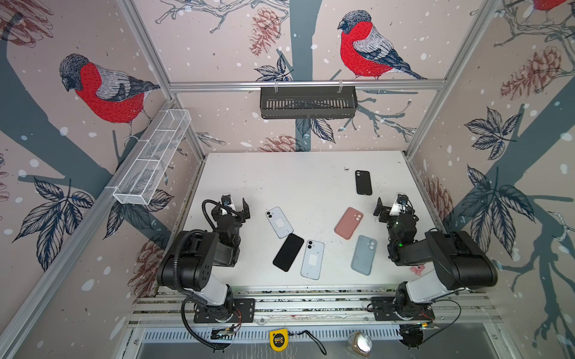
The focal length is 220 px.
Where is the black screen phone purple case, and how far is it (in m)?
(286, 256), 0.878 m
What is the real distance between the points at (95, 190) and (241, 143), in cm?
68.7
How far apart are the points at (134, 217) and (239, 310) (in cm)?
49.6
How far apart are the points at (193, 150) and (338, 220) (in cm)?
86.4
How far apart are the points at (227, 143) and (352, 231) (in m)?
0.81
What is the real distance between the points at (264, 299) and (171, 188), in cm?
63.8
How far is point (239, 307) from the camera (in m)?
0.75
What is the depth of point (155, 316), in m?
0.75
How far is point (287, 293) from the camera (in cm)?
80.6
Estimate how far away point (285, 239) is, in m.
0.91
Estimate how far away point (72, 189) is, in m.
0.56
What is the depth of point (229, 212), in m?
0.78
